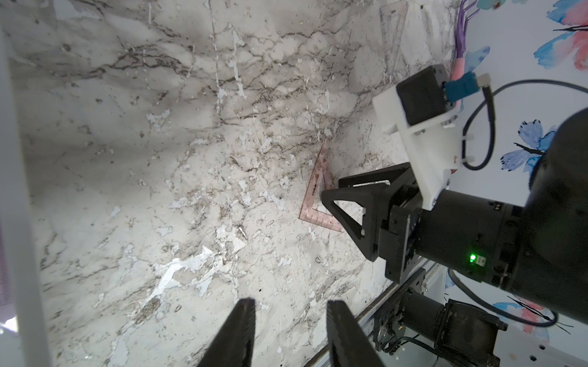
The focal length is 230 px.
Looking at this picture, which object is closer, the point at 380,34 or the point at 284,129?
the point at 284,129

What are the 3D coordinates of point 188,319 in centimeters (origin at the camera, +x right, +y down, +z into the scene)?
(-8.2, 10.0, 17.7)

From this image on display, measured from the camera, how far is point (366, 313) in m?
0.369

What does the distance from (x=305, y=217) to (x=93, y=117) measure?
0.623 ft

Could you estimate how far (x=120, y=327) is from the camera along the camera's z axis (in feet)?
0.481

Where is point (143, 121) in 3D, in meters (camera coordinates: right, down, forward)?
(-0.094, -0.037, 0.141)

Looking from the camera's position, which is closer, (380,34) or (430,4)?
(380,34)

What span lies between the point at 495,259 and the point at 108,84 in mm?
267

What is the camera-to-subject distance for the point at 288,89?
21.4cm

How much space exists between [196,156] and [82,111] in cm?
6.5

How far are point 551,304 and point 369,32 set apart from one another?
292 millimetres

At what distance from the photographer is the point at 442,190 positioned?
18.6 cm

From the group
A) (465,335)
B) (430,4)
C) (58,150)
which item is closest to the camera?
(58,150)

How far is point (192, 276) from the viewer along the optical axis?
0.572ft

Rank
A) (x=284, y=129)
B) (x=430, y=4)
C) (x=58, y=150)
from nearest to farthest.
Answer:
(x=58, y=150)
(x=284, y=129)
(x=430, y=4)

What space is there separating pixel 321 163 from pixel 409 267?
127 mm

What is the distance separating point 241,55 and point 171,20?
5.1cm

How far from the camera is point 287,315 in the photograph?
25.0 centimetres

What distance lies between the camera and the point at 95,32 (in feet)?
0.396

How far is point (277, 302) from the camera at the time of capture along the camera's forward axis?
238mm

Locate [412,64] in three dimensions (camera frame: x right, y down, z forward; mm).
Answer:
(190, -180, 370)

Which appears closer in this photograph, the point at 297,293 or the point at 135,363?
the point at 135,363

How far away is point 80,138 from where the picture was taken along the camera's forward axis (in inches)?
4.82
